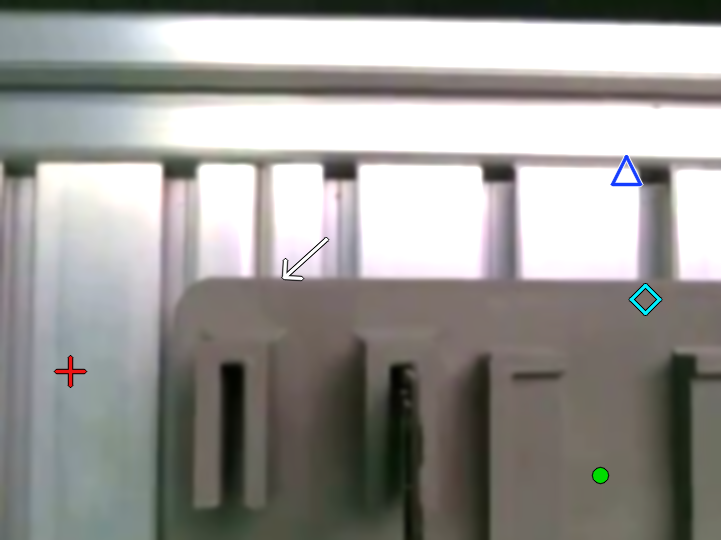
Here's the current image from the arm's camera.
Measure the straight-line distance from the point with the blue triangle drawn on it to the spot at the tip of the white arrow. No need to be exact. Looks like 89 millimeters.
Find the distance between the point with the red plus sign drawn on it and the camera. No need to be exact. About 208 millimeters from the camera.
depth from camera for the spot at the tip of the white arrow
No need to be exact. The depth is 211 millimeters.
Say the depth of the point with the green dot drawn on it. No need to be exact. Approximately 204 millimeters.
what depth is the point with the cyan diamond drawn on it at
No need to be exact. Depth: 207 millimeters.
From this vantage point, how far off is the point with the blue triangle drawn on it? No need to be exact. Around 216 millimeters.
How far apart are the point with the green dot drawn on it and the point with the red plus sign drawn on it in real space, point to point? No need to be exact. Close to 129 millimeters.
